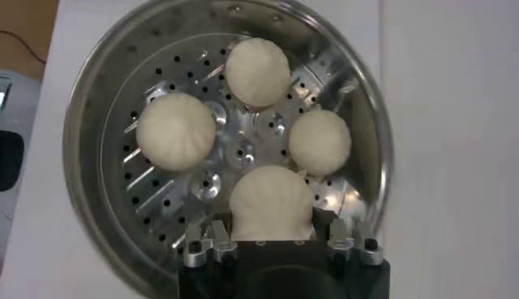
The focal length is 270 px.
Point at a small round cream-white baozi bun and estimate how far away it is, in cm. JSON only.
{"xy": [319, 138], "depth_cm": 28.1}
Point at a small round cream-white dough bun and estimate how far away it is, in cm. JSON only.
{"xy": [175, 126], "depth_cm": 24.2}
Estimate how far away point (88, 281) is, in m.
0.37
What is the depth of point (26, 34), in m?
1.04
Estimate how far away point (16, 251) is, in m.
0.35
